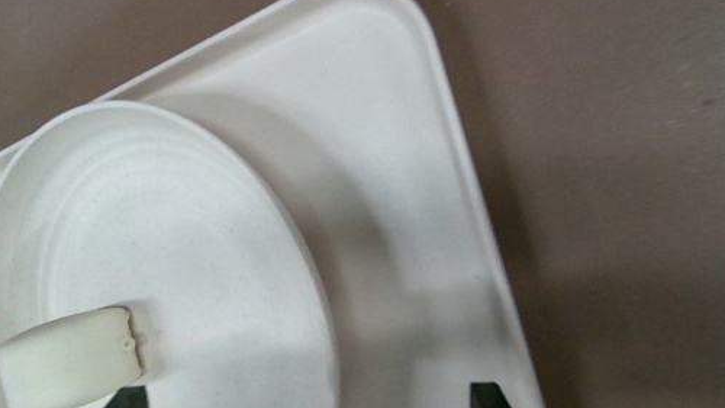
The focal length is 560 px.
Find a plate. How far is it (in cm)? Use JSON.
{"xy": [170, 234], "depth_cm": 22.9}
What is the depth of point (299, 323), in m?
0.203
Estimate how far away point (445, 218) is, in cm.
18.4
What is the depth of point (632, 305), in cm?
16.3
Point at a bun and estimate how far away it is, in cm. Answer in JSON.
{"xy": [77, 360], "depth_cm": 22.1}
